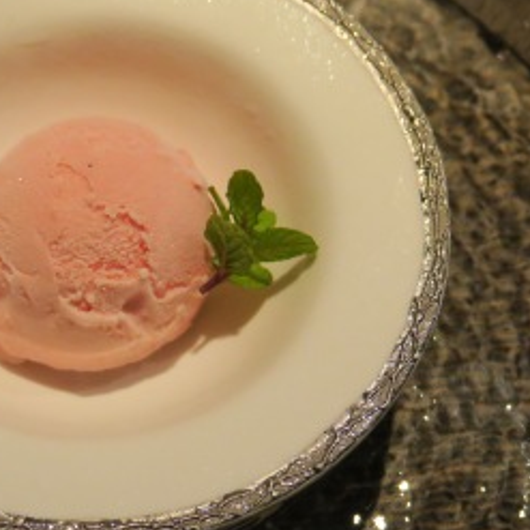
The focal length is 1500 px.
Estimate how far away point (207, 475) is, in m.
0.239
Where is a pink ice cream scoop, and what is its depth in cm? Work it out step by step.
Location: (89, 247)
Endpoints: (5, 361), (164, 144)
Size in the image = sqrt((164 - 5)^2 + (361 - 144)^2) = 269 px
Actual size ≈ 4.9 cm
Distance = focal length * actual size / size in the image = 1500 * 4.9 / 269 = 27.3 cm
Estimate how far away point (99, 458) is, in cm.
24.1
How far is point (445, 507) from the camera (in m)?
0.278
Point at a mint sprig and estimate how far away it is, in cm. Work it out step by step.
Location: (247, 237)
Endpoints: (234, 172), (260, 286)
Size in the image = sqrt((260 - 234)^2 + (286 - 172)^2) = 117 px
Actual size ≈ 2.1 cm
Distance = focal length * actual size / size in the image = 1500 * 2.1 / 117 = 26.9 cm
